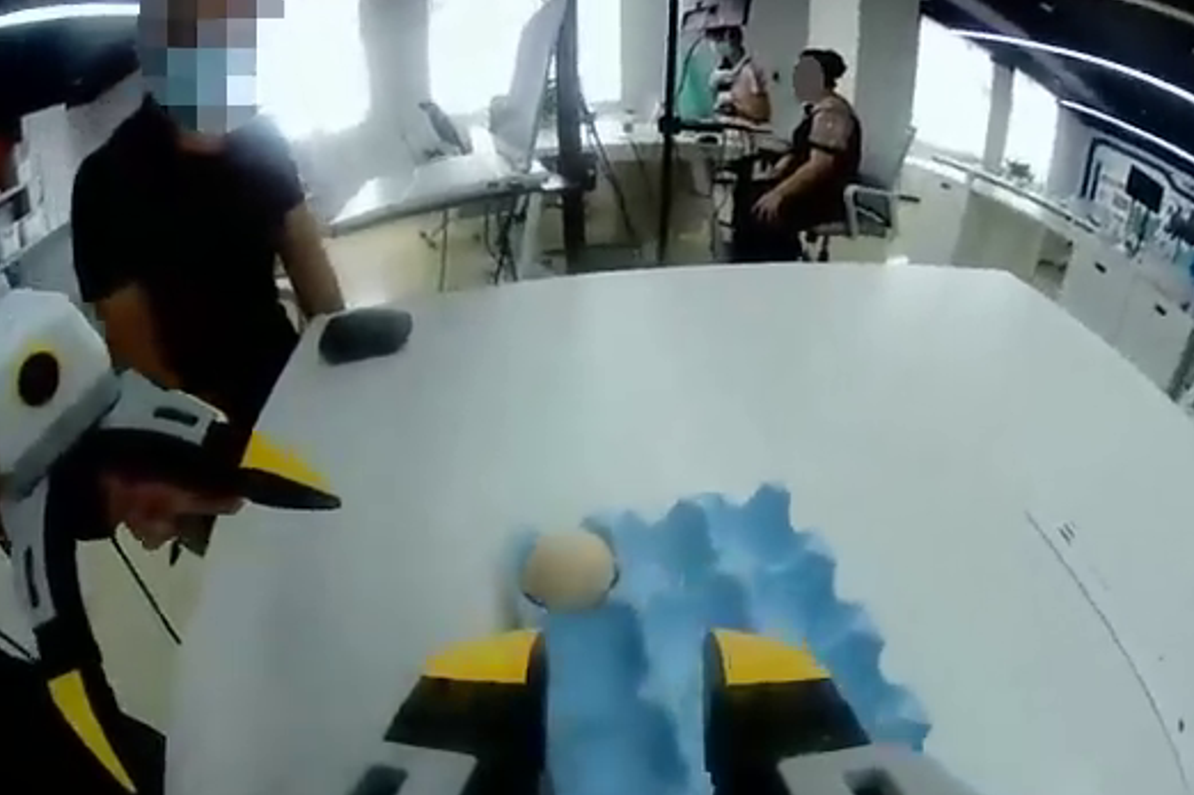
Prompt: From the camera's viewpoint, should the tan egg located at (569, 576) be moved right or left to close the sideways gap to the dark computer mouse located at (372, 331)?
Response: Left

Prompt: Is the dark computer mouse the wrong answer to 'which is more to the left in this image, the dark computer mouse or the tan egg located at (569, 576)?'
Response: No

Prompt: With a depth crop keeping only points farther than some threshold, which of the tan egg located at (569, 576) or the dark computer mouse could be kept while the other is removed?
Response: The dark computer mouse

